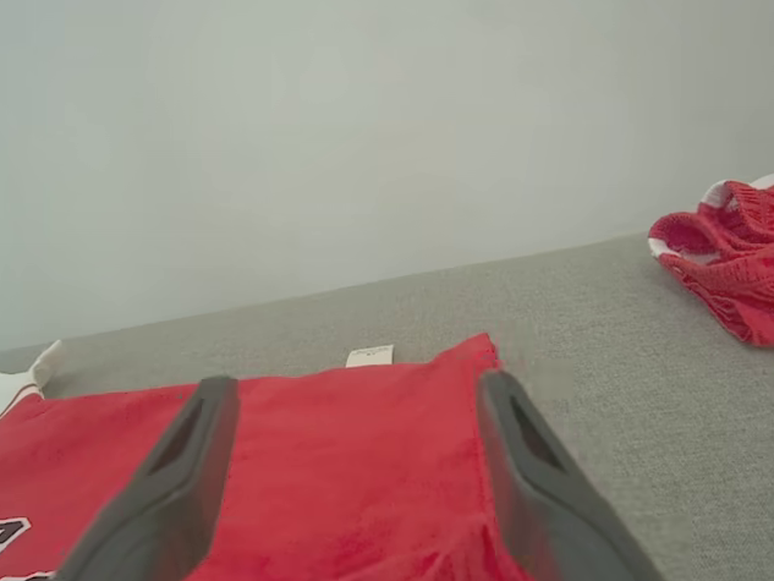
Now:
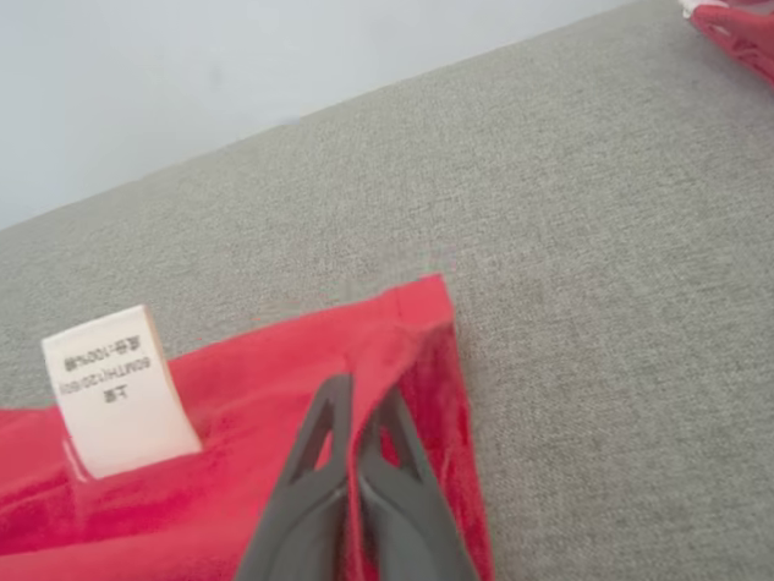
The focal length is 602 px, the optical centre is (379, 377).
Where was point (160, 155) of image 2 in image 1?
[234, 293]
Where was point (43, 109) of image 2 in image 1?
[149, 244]
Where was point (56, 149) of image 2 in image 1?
[150, 276]
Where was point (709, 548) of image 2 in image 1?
[670, 538]
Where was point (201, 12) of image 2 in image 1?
[294, 197]
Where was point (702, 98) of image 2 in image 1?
[664, 307]
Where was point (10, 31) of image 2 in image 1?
[142, 185]
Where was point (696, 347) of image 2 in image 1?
[661, 442]
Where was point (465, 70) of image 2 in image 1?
[500, 268]
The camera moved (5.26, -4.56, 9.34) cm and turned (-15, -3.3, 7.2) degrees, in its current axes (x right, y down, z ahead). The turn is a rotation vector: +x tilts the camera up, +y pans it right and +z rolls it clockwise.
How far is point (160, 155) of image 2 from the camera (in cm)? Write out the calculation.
Match in image 1: (234, 293)
Lens distortion: small
Without the rotation = (234, 293) rotated by (15, 3.3, -7.2) degrees = (241, 143)
Disparity in x = 241 - 160 = 81 px
Pixels from centre = 241 - 379 = -138 px
Depth = (focal length × move right - pixels from centre × move ahead) / disparity = (602 × 5.26 - (-138) × 9.34) / 81 = (3166.52 - (-1288.92)) / 81 = 4455.44 / 81 = 55.0 cm
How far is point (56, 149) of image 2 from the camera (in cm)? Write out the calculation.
Match in image 1: (150, 276)
Lens distortion: small
Without the rotation = (150, 276) rotated by (15, 3.3, -7.2) degrees = (152, 137)
Disparity in x = 152 - 56 = 96 px
Pixels from centre = 152 - 379 = -227 px
Depth = (focal length × move right - pixels from centre × move ahead) / disparity = (602 × 5.26 - (-227) × 9.34) / 96 = (3166.52 - (-2120.18)) / 96 = 5286.7 / 96 = 55.1 cm
